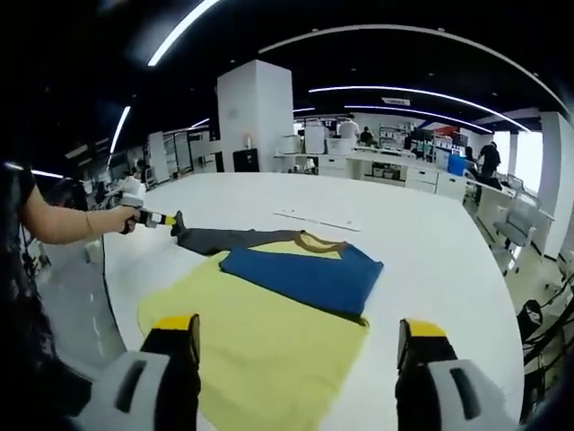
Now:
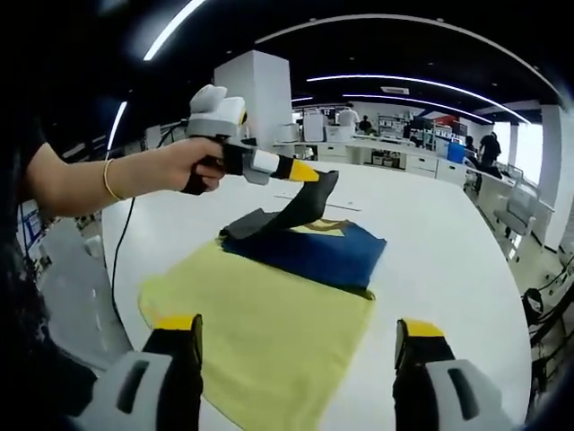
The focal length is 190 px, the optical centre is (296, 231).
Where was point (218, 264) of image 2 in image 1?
[215, 284]
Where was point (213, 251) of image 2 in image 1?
[210, 271]
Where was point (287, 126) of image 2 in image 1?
[288, 137]
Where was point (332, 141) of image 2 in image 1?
[333, 153]
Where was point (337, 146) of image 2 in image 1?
[338, 159]
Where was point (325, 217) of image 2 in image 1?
[322, 238]
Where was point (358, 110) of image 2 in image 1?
[359, 122]
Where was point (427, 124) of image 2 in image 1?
[427, 135]
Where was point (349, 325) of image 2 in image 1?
[342, 351]
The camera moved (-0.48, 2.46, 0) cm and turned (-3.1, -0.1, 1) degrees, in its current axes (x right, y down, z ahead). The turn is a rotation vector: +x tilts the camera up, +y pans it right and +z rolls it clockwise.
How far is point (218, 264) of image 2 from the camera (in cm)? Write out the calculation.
In image 1: (215, 284)
Lens distortion: too large to triangulate
Depth ~ 33.8 cm
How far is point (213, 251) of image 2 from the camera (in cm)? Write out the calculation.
In image 1: (210, 271)
Lens distortion: too large to triangulate
Depth ~ 37.4 cm
